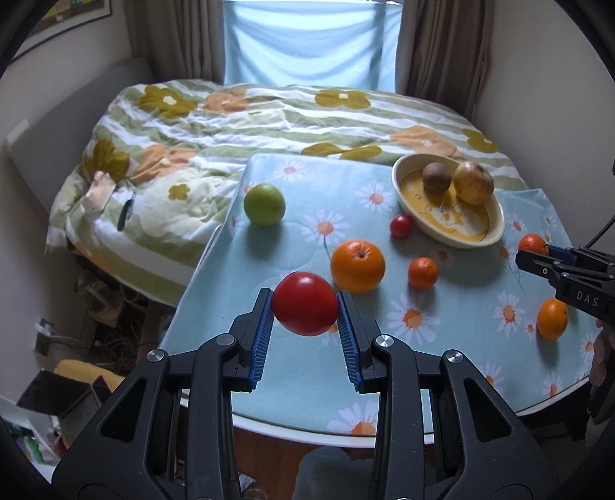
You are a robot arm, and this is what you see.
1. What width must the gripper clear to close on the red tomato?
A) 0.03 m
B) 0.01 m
A
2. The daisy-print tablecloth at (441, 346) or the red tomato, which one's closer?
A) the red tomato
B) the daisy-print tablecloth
A
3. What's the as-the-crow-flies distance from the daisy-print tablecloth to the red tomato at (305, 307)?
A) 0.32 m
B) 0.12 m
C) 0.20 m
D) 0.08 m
C
